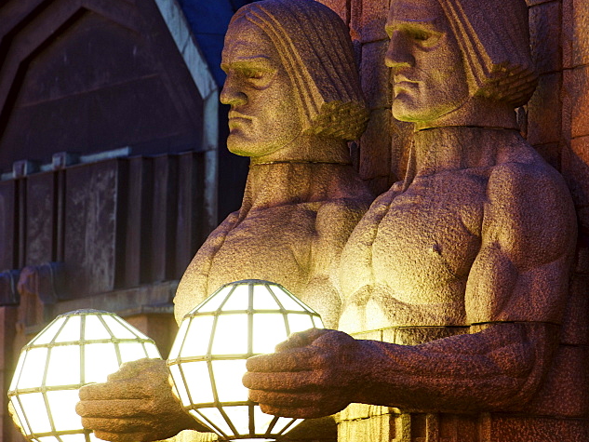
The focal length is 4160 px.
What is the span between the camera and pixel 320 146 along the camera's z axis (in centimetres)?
1689

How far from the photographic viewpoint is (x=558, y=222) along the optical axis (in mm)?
15069

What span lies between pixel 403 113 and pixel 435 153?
192mm

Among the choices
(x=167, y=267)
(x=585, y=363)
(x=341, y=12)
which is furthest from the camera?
(x=167, y=267)

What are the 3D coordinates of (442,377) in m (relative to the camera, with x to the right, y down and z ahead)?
(0.51, 0.54, 14.35)

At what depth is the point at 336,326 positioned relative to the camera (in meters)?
16.1

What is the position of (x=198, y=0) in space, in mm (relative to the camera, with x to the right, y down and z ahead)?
(-711, -1636, 30882)

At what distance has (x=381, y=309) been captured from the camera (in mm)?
15310

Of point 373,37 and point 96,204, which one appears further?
point 96,204

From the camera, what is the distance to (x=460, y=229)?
15166 mm

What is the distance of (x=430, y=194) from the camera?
15.5 m

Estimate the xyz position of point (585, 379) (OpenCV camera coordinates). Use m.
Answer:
(1.07, 0.58, 15.33)

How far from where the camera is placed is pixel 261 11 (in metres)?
16.8

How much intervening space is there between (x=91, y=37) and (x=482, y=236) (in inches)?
715

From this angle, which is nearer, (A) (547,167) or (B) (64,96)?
(A) (547,167)

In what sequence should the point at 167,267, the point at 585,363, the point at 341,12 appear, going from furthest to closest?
the point at 167,267, the point at 341,12, the point at 585,363

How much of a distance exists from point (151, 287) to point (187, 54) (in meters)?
2.21

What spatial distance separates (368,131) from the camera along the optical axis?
58.1ft

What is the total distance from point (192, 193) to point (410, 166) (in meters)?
13.8

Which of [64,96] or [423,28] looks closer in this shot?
[423,28]

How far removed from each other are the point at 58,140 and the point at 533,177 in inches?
741

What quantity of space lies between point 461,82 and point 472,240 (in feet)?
2.61

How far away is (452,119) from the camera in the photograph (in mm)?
15736
